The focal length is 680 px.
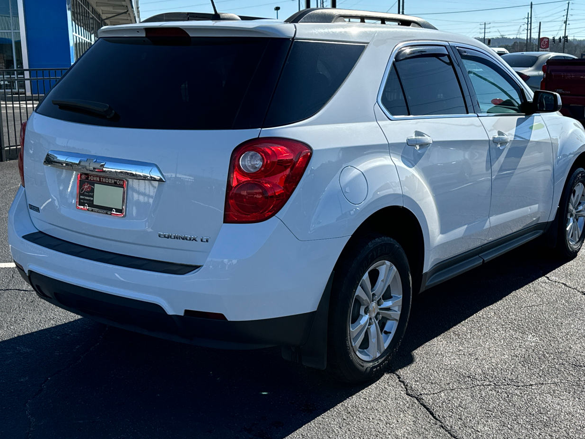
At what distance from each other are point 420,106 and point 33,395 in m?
2.54

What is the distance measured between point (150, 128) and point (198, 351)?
151 cm

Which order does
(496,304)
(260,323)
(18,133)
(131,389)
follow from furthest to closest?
(18,133) > (496,304) > (131,389) > (260,323)

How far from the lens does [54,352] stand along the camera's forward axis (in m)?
3.94

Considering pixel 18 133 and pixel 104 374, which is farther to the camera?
pixel 18 133

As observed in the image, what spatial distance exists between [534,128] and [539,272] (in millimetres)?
1254

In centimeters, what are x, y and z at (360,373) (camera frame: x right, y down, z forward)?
(34, 77, 346)

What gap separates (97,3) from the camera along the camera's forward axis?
42.5 m

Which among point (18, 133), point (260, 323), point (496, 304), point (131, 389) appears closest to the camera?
point (260, 323)

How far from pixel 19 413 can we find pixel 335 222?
5.73 ft

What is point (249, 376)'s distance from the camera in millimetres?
3681

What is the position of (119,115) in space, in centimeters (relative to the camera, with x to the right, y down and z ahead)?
(-80, -48, 317)

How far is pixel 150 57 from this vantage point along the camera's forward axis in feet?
10.8

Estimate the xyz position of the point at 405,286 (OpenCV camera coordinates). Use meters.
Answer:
(0.61, 0.36, 3.69)

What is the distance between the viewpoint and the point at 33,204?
11.6 feet

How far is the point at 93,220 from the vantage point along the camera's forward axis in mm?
3186

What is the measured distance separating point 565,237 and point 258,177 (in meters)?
3.58

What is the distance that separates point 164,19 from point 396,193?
154cm

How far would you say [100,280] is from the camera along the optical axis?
309 centimetres

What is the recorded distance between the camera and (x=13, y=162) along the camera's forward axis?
35.5 feet

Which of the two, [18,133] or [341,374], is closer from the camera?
[341,374]

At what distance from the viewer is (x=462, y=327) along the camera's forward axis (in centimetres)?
432

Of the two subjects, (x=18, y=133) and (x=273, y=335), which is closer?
(x=273, y=335)
